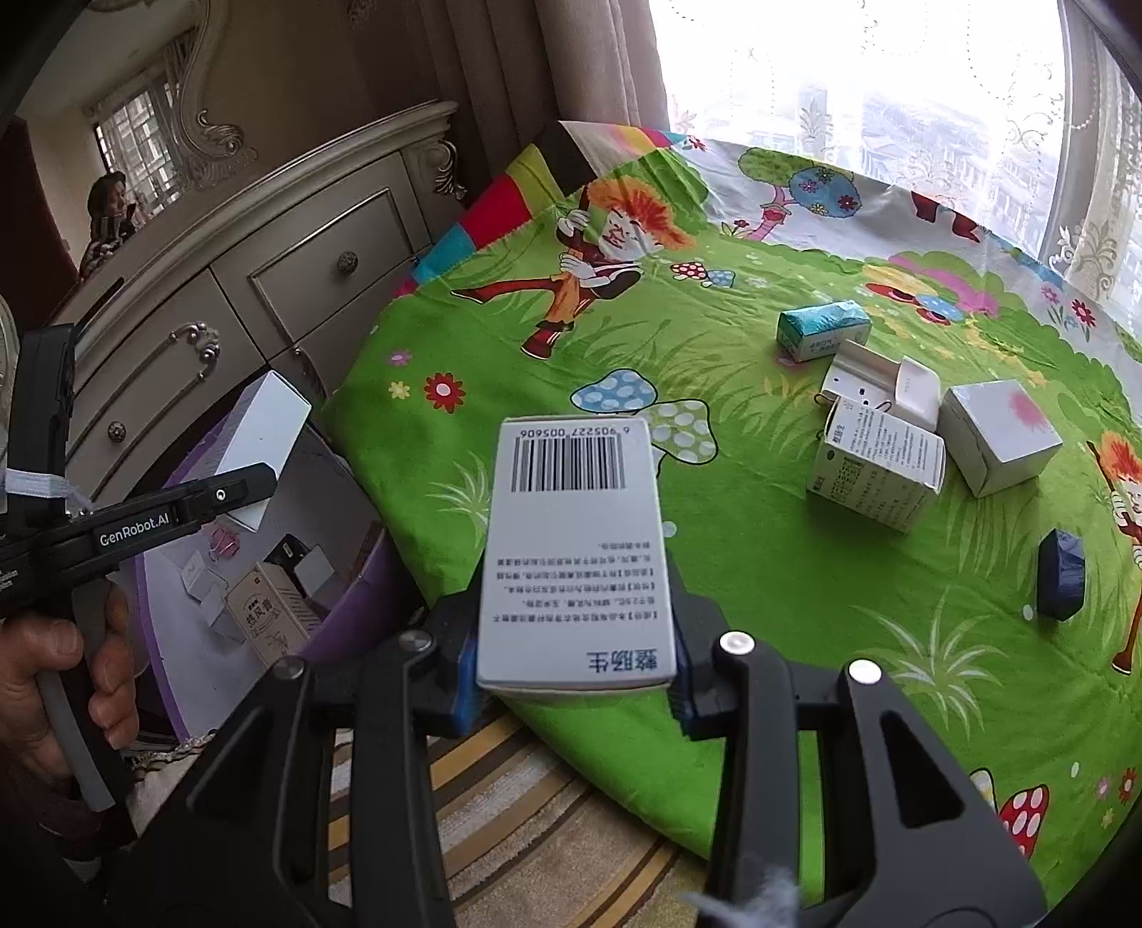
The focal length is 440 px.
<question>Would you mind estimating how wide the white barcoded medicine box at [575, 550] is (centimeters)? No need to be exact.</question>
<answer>4 cm.</answer>
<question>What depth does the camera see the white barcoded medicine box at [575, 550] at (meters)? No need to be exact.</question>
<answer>0.09 m.</answer>
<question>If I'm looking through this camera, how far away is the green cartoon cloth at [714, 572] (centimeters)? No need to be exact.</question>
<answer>20 cm.</answer>
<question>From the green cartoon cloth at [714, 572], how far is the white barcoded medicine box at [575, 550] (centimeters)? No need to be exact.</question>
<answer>13 cm.</answer>
